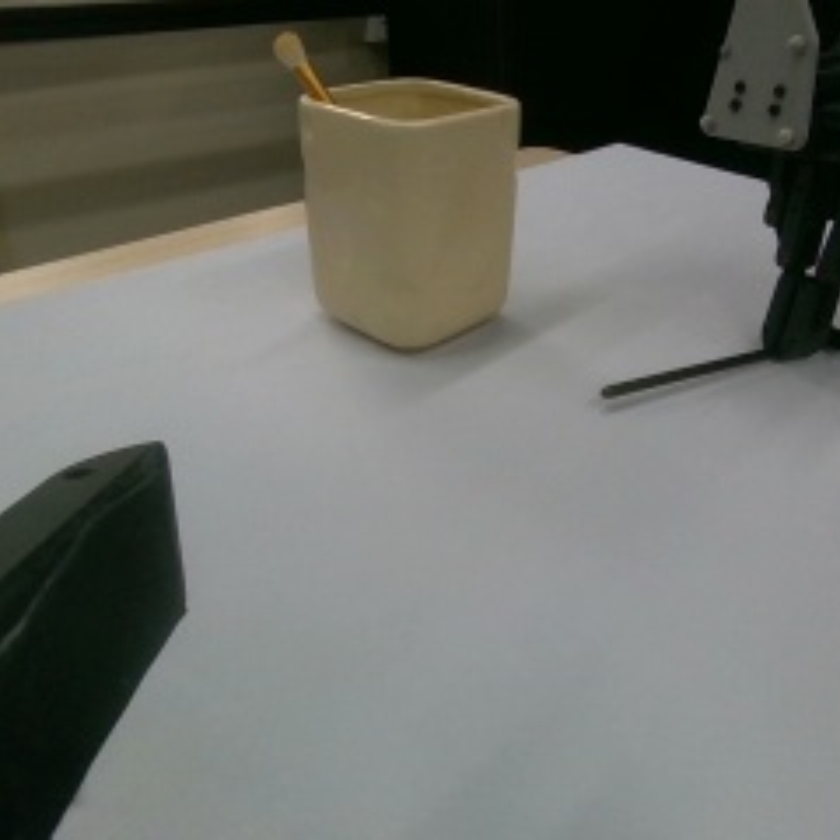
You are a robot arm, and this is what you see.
<question>Please check if the cream square cup at x=411, y=148's width goes beyond 20 centimetres. (Y/N)</question>
<answer>N</answer>
<question>Find the distance between the cream square cup at x=411, y=148 and the camera. Round it. Tell me briefly.</question>
<answer>The camera is separated from the cream square cup at x=411, y=148 by 31 centimetres.</answer>
